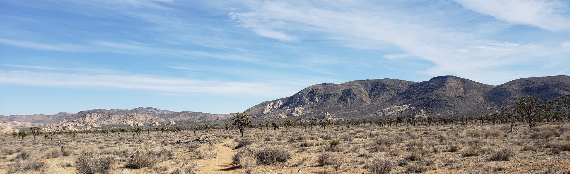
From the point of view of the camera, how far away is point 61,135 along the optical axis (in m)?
65.5

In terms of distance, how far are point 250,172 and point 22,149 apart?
2393 cm

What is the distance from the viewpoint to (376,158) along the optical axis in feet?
41.4

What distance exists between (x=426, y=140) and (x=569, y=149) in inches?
325

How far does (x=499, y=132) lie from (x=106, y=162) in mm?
29710

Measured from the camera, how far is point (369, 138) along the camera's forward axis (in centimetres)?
2581

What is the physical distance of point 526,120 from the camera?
181 feet

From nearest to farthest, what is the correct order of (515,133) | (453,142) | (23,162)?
(23,162)
(453,142)
(515,133)

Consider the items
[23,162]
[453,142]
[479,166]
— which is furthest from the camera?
[453,142]

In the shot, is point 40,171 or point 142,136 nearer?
point 40,171

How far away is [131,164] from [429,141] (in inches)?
772

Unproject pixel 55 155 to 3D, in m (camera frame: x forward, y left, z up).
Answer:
(19.70, 17.20, -5.11)

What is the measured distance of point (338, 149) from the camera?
57.3ft

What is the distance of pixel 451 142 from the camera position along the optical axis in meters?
18.5

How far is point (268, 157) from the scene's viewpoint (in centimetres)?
1405

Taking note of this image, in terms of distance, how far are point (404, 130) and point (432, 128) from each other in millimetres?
7425

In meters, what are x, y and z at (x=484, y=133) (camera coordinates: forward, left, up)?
(25.41, -19.32, -4.46)

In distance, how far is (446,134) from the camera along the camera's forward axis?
26.6m

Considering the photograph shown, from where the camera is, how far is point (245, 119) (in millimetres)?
38531

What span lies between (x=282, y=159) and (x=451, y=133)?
2344 cm

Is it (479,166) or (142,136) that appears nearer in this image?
(479,166)

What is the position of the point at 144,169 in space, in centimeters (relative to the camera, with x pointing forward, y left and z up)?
(1256, 671, -397)

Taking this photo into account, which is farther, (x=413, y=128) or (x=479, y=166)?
(x=413, y=128)
